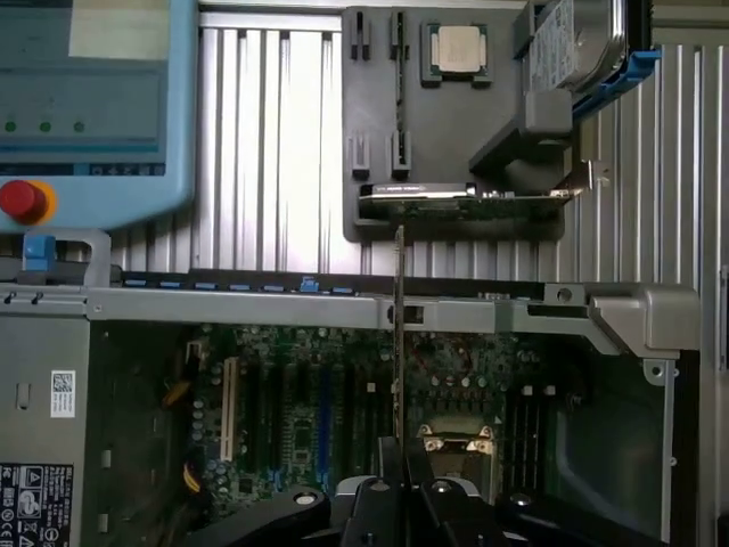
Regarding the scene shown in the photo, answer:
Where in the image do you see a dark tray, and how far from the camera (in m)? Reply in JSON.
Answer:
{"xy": [376, 125], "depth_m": 0.411}

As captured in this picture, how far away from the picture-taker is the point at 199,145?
0.413 meters

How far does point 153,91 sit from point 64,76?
7.7 centimetres

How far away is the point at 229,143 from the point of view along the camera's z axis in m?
0.415

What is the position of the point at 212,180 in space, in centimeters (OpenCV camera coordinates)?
(-14.0, -9.1, 41.4)

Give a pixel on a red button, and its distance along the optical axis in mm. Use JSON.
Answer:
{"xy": [23, 199], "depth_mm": 345}

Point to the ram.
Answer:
[400, 331]

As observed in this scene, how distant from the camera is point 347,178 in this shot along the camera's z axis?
41.0 centimetres

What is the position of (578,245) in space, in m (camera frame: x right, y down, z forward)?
(0.204, -0.032, 0.425)

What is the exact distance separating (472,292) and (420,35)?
239 mm

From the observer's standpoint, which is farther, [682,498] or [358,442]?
[358,442]

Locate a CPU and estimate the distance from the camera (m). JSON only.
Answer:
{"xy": [458, 49], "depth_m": 0.402}

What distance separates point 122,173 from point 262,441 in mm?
258

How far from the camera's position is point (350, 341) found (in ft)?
1.304

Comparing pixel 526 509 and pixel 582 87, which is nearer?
pixel 526 509

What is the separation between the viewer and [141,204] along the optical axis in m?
0.367

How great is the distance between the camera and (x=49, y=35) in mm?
380

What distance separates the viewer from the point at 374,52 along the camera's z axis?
412mm

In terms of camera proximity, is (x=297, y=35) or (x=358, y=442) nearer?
(x=358, y=442)

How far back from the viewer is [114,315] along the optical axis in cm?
24.0
